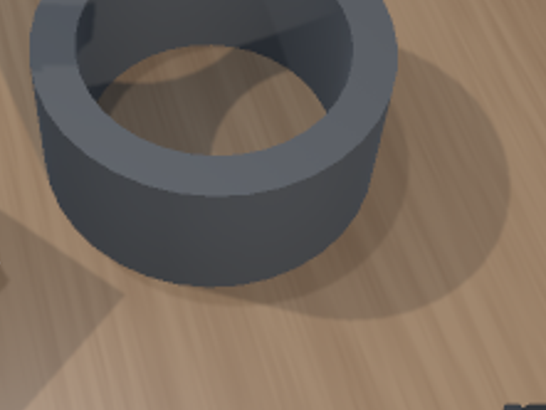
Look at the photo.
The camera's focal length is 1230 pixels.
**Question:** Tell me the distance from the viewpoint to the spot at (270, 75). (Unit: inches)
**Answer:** 15.3 in

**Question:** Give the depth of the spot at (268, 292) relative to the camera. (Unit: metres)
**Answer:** 0.348 m

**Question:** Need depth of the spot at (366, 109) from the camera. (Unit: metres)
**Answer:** 0.324 m

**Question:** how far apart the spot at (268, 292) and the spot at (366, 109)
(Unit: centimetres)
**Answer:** 6.1 cm

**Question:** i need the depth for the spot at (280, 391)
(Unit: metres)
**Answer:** 0.332 m

